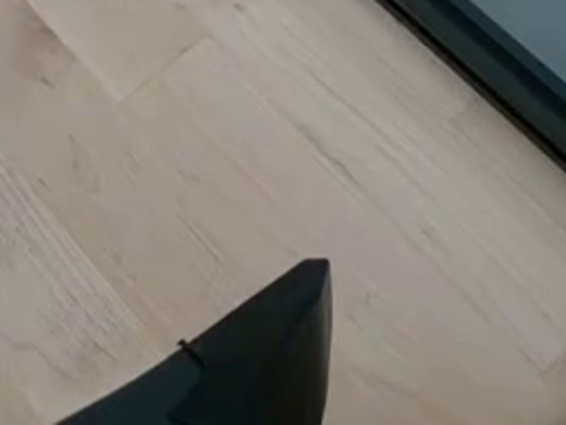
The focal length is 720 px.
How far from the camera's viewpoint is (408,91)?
0.289 metres

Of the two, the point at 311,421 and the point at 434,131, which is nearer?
the point at 311,421

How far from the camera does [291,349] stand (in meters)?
0.081

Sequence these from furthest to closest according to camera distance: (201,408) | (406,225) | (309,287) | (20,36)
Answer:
(20,36) > (406,225) > (309,287) > (201,408)

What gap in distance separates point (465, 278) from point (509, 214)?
3.1 centimetres

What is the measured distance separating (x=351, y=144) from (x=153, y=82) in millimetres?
89

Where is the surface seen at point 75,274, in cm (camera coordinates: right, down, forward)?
(-7.8, 2.3, 28.9)

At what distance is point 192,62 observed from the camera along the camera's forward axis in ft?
1.013

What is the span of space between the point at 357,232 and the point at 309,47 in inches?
3.32

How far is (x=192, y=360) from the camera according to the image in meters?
0.075

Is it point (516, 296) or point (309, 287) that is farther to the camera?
point (516, 296)

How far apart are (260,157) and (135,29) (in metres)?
0.084

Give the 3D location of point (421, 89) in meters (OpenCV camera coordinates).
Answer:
(0.058, -0.051, 0.288)

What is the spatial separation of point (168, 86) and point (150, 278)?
0.081 meters

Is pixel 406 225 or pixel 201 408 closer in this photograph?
pixel 201 408

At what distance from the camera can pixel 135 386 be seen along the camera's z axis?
0.071m

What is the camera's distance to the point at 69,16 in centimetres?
32.5

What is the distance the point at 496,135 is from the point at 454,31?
0.045 meters

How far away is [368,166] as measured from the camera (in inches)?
11.12

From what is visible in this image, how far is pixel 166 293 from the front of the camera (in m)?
0.281

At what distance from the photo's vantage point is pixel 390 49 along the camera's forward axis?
296 mm

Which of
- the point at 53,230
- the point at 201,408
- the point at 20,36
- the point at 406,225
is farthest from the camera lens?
the point at 20,36

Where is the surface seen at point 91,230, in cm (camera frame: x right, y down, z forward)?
(-7.3, 0.6, 29.3)
